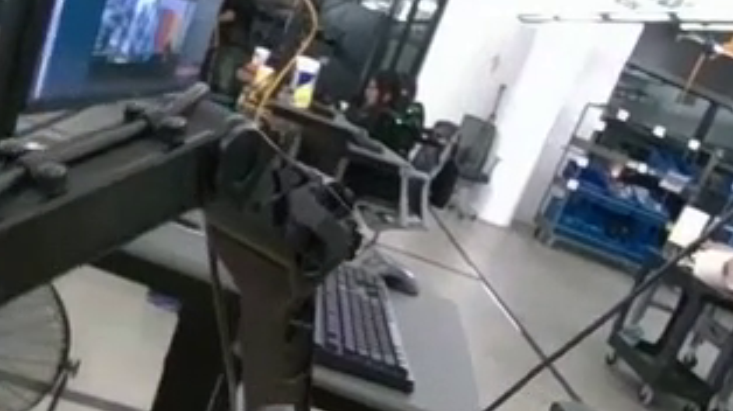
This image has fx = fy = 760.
The range from the camera to pixel x=463, y=400 is 1.0 m.
The z-distance from the camera to pixel x=344, y=96 is 3.8 m.
The z-distance from the camera to pixel x=110, y=211 is 0.3 m.
Pixel x=731, y=1 lies at roughly 4.9 m from the camera.
The camera is separated from pixel x=197, y=47 by 1.4 m.
